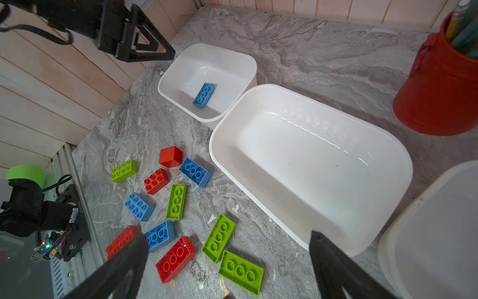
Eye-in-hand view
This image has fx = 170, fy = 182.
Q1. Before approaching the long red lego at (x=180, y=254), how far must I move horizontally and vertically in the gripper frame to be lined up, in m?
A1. Left by 0.086 metres, then down by 0.190 metres.

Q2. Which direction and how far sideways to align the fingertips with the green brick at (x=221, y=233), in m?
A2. Left by 0.016 metres.

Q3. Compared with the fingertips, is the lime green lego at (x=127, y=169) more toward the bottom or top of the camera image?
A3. Top.

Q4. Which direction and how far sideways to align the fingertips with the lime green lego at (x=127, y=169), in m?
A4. Left by 0.258 metres.

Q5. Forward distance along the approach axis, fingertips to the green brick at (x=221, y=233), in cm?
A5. About 12.9 centimetres.

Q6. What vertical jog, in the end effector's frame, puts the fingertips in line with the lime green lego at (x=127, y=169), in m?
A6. Down by 0.143 metres.

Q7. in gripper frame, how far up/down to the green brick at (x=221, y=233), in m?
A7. Down by 0.157 metres.

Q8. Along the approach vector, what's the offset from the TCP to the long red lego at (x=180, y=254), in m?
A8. About 0.115 metres.

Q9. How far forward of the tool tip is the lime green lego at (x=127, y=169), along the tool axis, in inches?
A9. About 11.1 inches.

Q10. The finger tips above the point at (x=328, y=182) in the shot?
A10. No.

